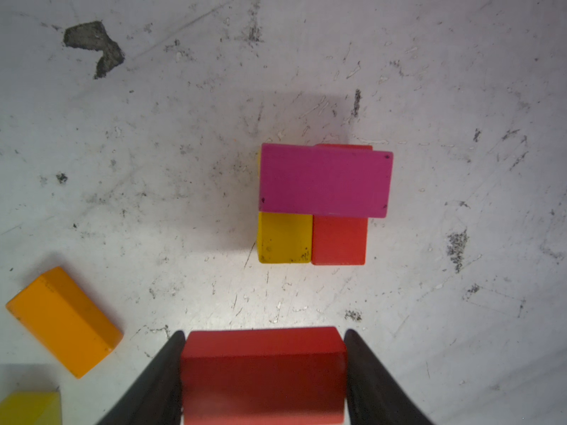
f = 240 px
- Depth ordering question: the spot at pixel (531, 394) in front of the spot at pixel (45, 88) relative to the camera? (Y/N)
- N.
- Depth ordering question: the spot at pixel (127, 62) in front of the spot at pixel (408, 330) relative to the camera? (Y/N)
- Y.
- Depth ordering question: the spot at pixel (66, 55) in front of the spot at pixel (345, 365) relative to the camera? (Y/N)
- N.
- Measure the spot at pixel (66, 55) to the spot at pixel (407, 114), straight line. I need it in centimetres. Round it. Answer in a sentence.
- Between the spot at pixel (66, 55) and the spot at pixel (407, 114), the distance is 20 cm.
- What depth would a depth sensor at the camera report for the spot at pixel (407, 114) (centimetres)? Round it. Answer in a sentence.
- In camera coordinates, the spot at pixel (407, 114) has a depth of 16 cm.
